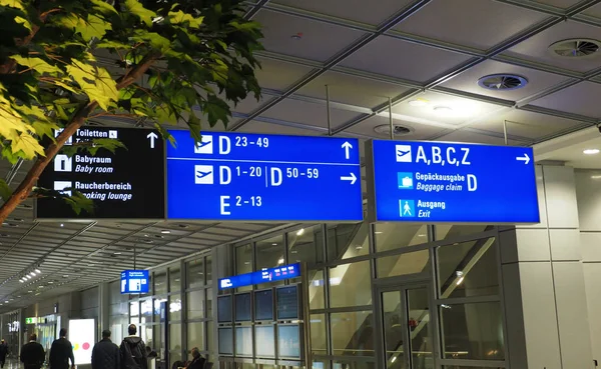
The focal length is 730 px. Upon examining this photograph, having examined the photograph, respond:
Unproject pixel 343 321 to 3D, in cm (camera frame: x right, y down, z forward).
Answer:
(81, 260, 1378)

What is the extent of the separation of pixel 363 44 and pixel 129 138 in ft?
6.75

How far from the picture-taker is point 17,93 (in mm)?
1853

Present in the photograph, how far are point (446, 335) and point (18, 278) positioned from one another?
22.4 meters

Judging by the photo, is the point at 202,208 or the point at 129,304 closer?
the point at 202,208

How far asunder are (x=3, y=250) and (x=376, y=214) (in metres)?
16.0

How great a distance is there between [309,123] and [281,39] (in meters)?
2.53

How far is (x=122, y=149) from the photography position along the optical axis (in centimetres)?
589

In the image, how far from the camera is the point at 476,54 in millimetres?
6090

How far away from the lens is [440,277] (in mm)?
11047

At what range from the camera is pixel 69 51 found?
2.11 metres

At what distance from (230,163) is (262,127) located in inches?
95.7

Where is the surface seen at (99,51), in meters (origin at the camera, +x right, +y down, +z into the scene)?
(-1.71, -1.14, 6.20)

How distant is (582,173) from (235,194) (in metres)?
6.09

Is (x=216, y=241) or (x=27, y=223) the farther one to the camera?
(x=216, y=241)

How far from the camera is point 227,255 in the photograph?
19.0 m

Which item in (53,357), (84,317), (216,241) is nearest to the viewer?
(53,357)

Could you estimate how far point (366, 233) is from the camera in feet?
43.5

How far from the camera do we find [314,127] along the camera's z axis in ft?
27.8

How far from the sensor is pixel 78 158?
227 inches

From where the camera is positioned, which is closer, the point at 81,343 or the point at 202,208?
the point at 202,208

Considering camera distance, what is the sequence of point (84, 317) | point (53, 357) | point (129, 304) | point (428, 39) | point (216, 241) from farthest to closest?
point (84, 317) > point (129, 304) > point (216, 241) > point (53, 357) > point (428, 39)

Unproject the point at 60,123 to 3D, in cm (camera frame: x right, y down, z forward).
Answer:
(-87, -22, 264)
